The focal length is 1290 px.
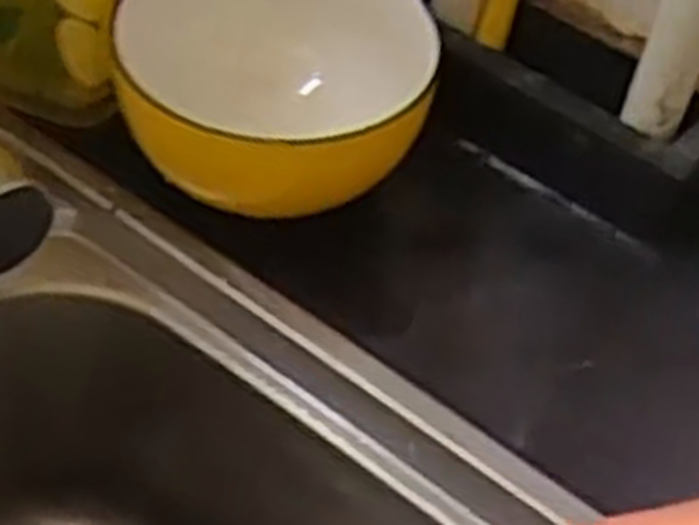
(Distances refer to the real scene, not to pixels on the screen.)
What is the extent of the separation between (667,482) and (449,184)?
0.17m

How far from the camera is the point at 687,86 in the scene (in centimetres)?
56.3

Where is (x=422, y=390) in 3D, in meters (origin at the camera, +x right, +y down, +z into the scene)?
(0.028, 0.049, 0.499)

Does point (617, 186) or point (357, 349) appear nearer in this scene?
point (357, 349)

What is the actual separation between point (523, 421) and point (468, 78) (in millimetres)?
166

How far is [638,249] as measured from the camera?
57.6 centimetres

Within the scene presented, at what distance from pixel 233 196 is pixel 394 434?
11.4 centimetres

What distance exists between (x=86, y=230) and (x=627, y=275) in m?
0.24

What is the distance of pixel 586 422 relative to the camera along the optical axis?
520mm

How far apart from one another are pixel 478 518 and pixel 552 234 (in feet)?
0.50

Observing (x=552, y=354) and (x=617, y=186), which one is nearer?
(x=552, y=354)

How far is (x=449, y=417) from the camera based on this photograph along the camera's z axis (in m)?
0.49

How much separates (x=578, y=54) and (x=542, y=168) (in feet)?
0.22

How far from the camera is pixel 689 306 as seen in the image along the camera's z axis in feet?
1.84

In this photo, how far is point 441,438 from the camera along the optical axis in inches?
19.28

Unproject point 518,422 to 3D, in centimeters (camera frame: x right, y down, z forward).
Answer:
(6.6, 6.3, 51.2)

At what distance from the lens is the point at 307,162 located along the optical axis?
0.49 meters

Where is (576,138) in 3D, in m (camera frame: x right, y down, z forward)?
(0.101, -0.055, 0.575)

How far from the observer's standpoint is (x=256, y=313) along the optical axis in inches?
20.57

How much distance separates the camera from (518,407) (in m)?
0.52

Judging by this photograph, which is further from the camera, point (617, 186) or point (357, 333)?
point (617, 186)
